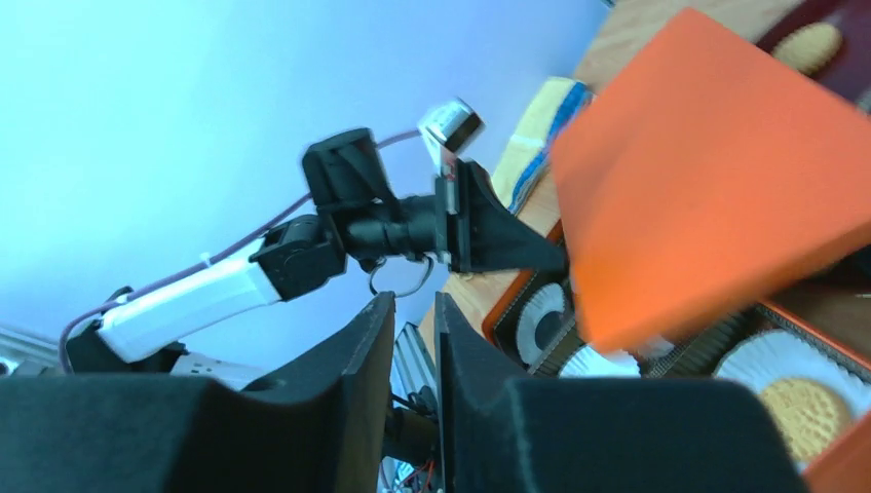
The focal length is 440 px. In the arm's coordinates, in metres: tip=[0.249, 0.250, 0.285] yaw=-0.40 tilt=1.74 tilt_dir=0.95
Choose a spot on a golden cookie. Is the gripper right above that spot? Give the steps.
Golden cookie: at (805, 50)
Where the gripper would land: (733, 481)
Error right in the picture ≈ 0.216 m
Error up in the picture ≈ 0.289 m
Picture right, in the arm's axes = (cos(yaw), sin(yaw)) = (cos(-0.40), sin(-0.40)) = (0.921, -0.389)
Picture up, in the arm's axes = (-sin(yaw), cos(yaw)) = (0.389, 0.921)
Move = error right × picture right + error up × picture up = 0.216 × (0.921, -0.389) + 0.289 × (0.389, 0.921) = (0.311, 0.182) m
Goal = tip + move = (0.249, 0.250) + (0.311, 0.182) = (0.560, 0.432) m
Distance to move = √(0.311² + 0.182²) = 0.360 m
Lined up (within 0.02 m)? 0.360 ≥ 0.02, so no
